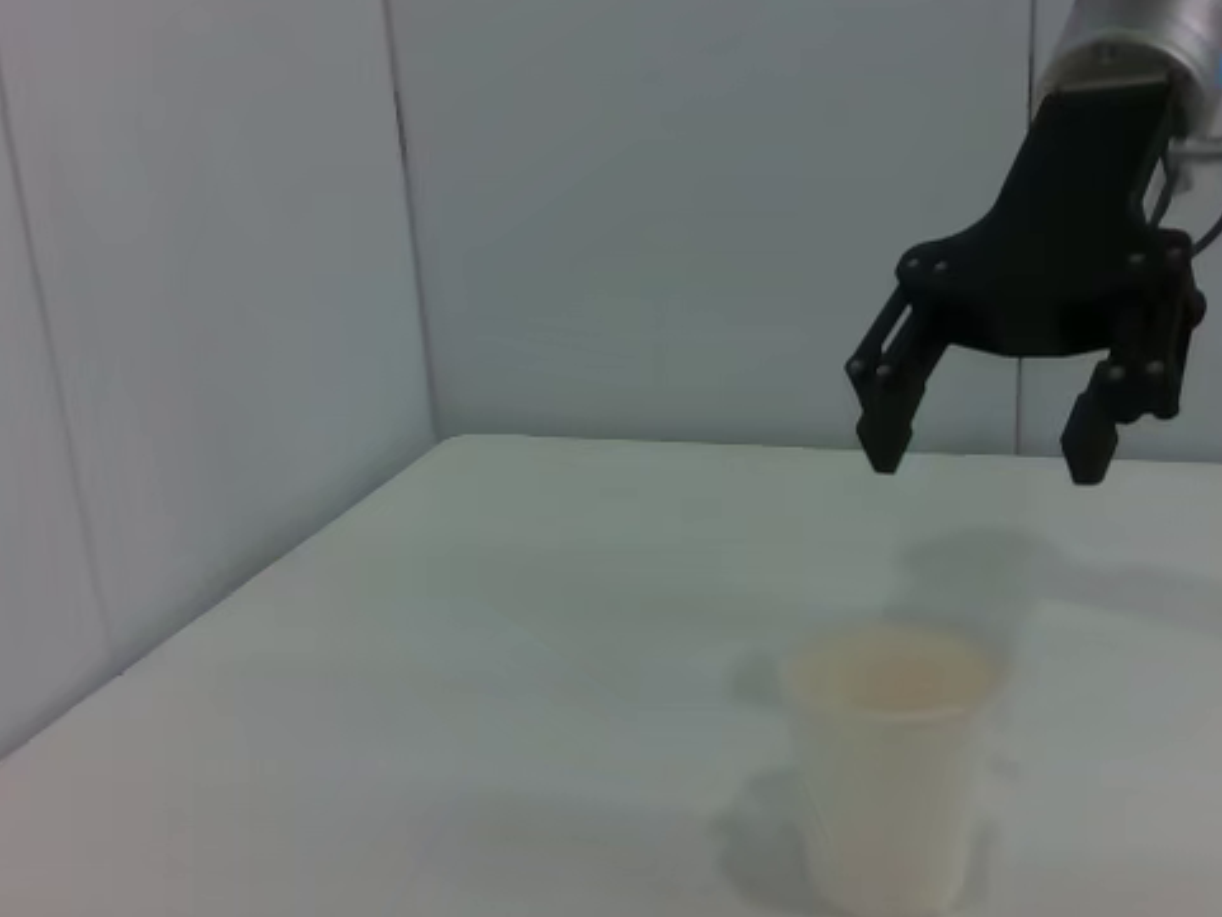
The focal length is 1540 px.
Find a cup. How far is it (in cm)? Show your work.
Position in the image: (895, 770)
Opposite edges: (848, 911), (903, 624)
Size in pixels = sqrt((903 - 848)^2 + (911 - 624)^2) = 292 px
Actual size: about 9.7 cm
Distance from the camera = focal length * actual size / size in pixels = 1540 * 9.7 / 292 = 51.2 cm
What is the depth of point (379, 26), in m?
0.92
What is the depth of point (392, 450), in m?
0.97
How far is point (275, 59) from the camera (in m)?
0.81
